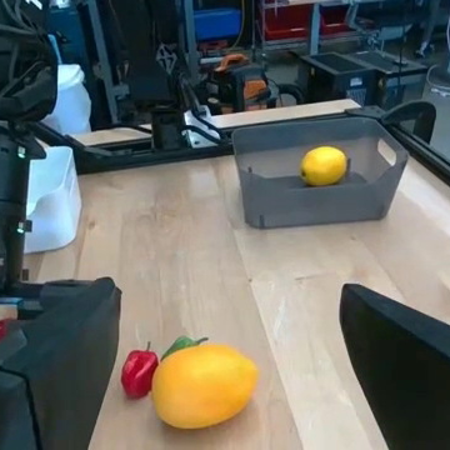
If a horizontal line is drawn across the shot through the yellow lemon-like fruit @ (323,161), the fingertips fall below it.
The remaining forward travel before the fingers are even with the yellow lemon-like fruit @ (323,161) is 420 mm.
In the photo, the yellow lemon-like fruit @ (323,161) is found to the right of the gripper.
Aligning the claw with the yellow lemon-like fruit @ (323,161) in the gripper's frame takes 147 mm to the right and 48 mm down.
